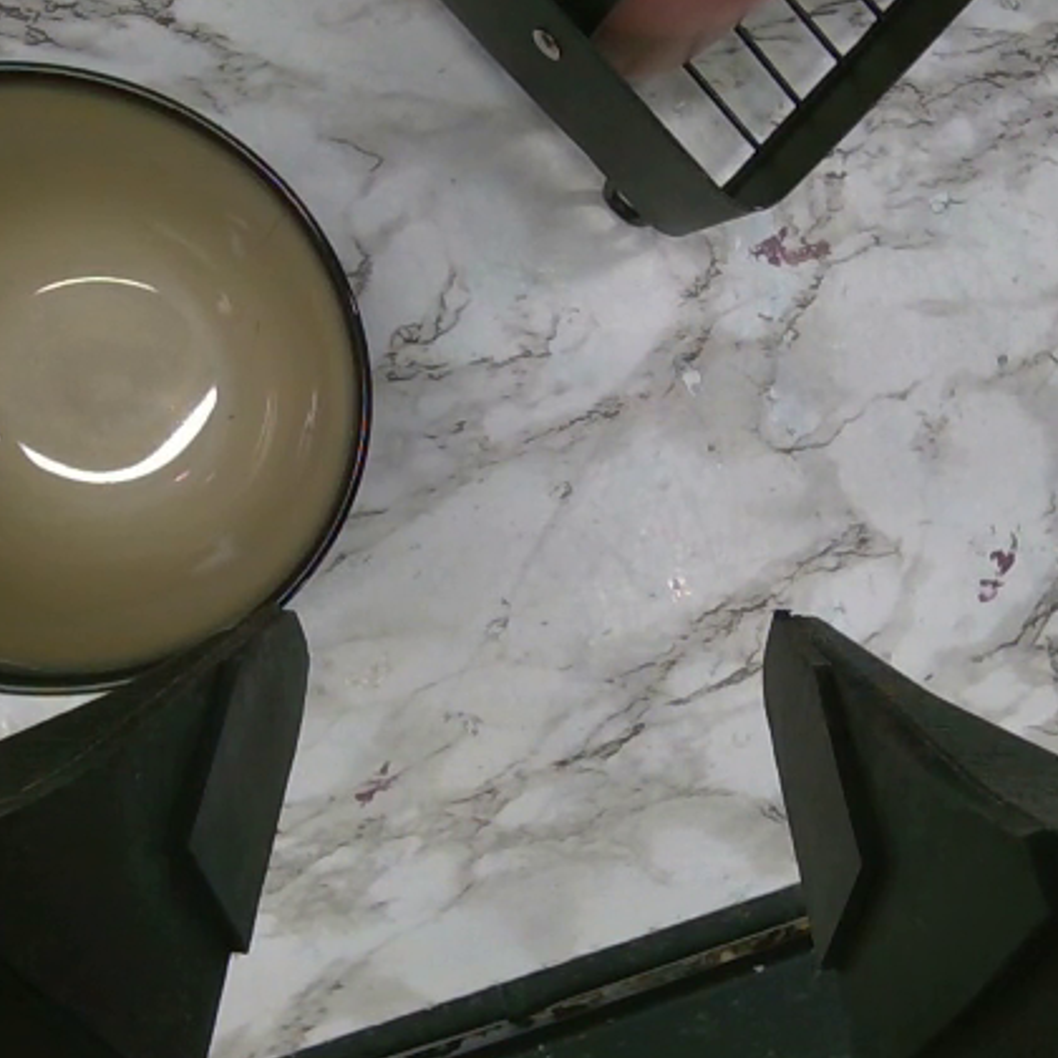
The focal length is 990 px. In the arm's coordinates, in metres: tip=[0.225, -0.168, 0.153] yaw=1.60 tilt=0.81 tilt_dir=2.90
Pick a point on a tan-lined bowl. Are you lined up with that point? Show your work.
Tan-lined bowl: pixel (69, 351)
Where the gripper would land if lowered straight down: (420, 533)
Error right in the image ≈ -0.088 m
Error up in the image ≈ 0.050 m
Image right, in the arm's axes = (cos(yaw), sin(yaw)) = (cos(1.60), sin(1.60)) = (-0.029, 1.000)
Image up, in the arm's axes = (-sin(yaw), cos(yaw)) = (-1.000, -0.029)
Move = error right × image right + error up × image up = -0.088 × (-0.029, 1.000) + 0.050 × (-1.000, -0.029) = (-0.047, -0.089) m
Goal = tip + move = (0.225, -0.168) + (-0.047, -0.089) = (0.178, -0.257) m
Length of the move = √((-0.047)² + (-0.089)²) = 0.101 m
Lined up (within 0.02 m)? 0.101 ≥ 0.02, so no
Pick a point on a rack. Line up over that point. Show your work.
Rack: pixel (784, 84)
Where the gripper would land if lowered straight down: (420, 533)
Error right in the image ≈ 0.104 m
Error up in the image ≈ 0.129 m
Image right, in the arm's axes = (cos(yaw), sin(yaw)) = (cos(1.60), sin(1.60)) = (-0.029, 1.000)
Image up, in the arm's axes = (-sin(yaw), cos(yaw)) = (-1.000, -0.029)
Move = error right × image right + error up × image up = 0.104 × (-0.029, 1.000) + 0.129 × (-1.000, -0.029) = (-0.132, 0.100) m
Goal = tip + move = (0.225, -0.168) + (-0.132, 0.100) = (0.093, -0.068) m
Length of the move = √((-0.132)² + 0.100²) = 0.166 m
Lined up already (within 0.02 m)? 0.166 ≥ 0.02, so no
